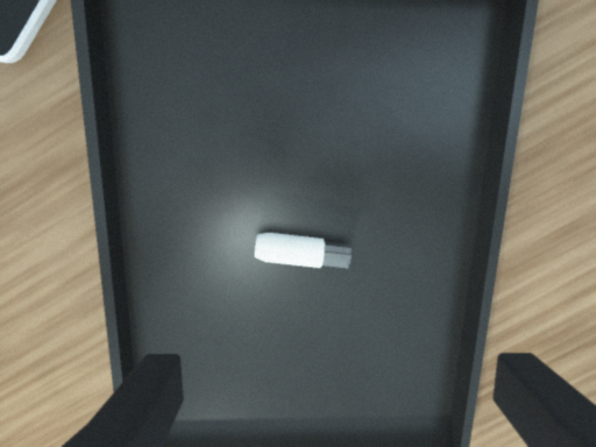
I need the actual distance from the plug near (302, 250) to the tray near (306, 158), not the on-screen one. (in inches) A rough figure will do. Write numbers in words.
two inches
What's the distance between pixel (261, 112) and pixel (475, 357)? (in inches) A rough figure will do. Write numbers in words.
seven inches
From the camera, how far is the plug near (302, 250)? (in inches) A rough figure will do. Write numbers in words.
eight inches
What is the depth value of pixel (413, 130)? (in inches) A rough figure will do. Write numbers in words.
eight inches
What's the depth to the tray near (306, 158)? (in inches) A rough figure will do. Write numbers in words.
eight inches
